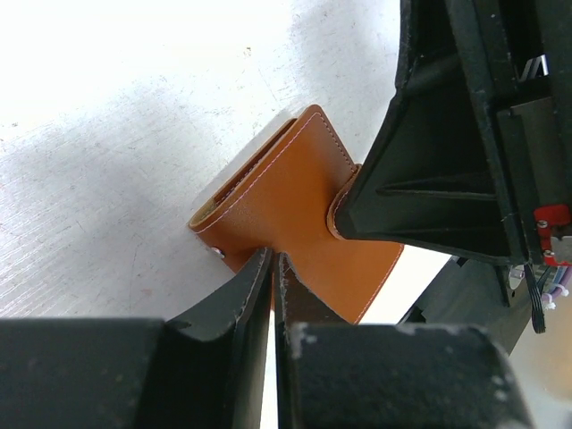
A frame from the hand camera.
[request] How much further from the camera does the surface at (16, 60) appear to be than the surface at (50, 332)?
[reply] Depth difference is 0.075 m.
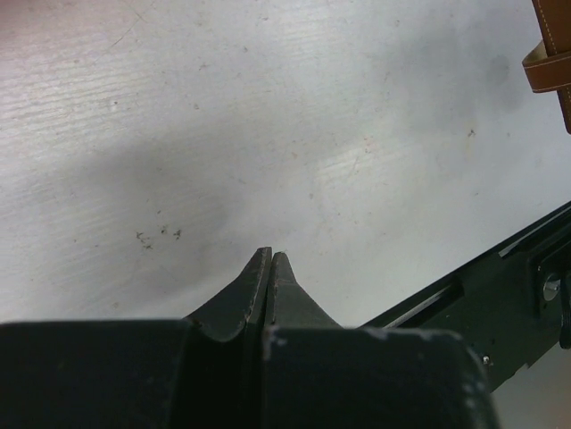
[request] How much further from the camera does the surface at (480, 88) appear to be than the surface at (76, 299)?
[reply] Depth difference is 0.096 m.
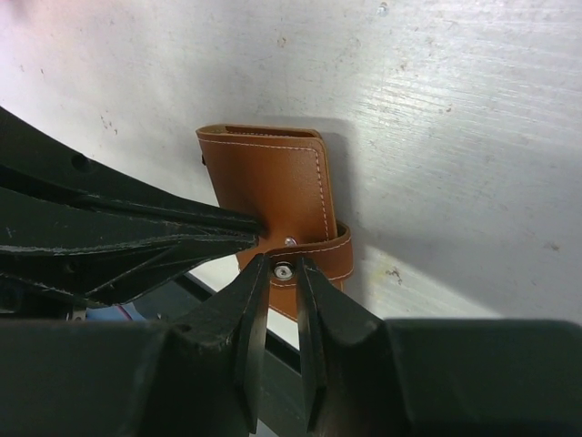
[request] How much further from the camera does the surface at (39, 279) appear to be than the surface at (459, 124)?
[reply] Depth difference is 0.023 m.
